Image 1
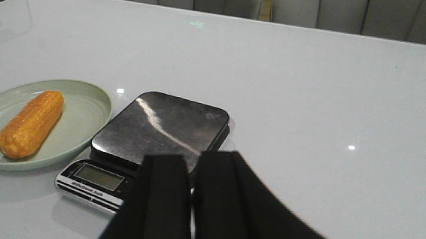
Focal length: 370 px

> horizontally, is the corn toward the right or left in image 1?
Left.
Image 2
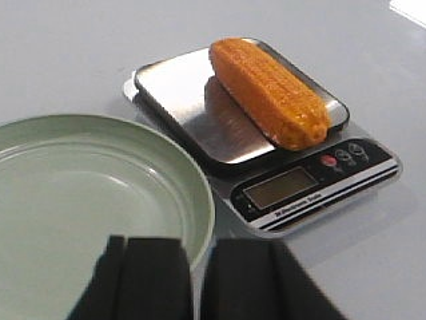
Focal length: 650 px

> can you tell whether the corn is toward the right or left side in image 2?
Right.
